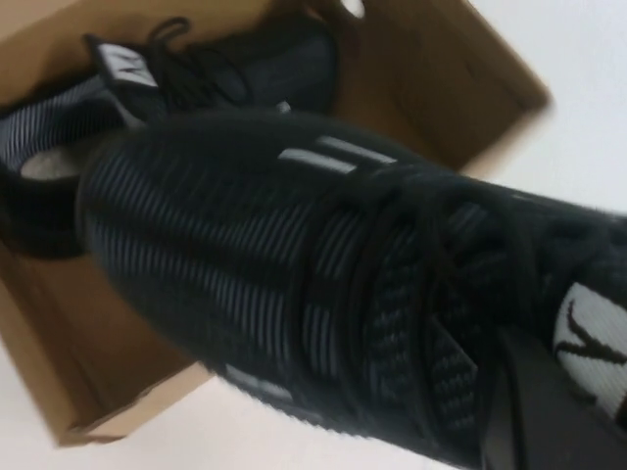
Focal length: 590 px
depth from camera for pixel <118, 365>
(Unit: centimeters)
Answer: It's about 38.3 cm away.
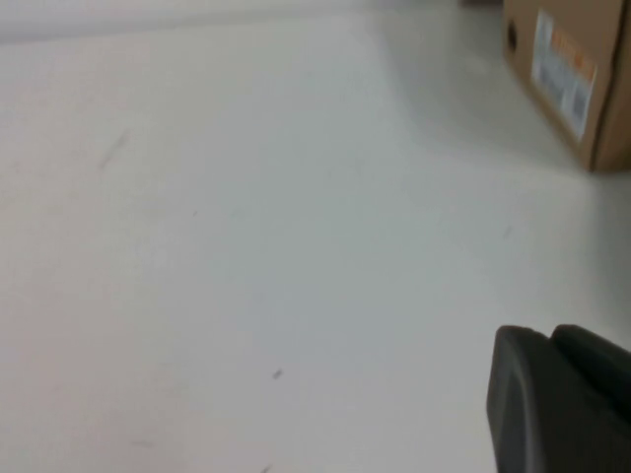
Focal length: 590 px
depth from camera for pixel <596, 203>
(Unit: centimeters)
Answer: It's about 37.9 cm away.
